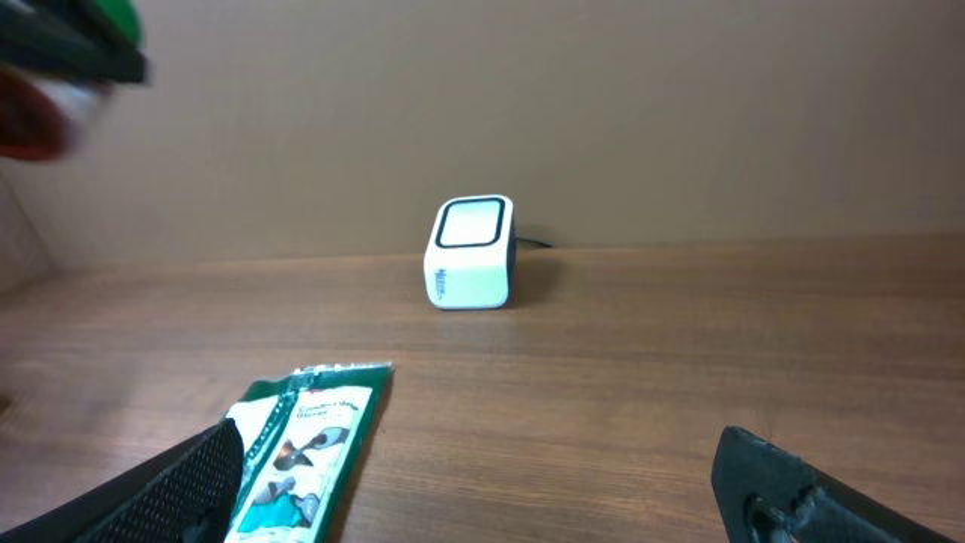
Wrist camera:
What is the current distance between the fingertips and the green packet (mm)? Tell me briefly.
roughly 321 millimetres
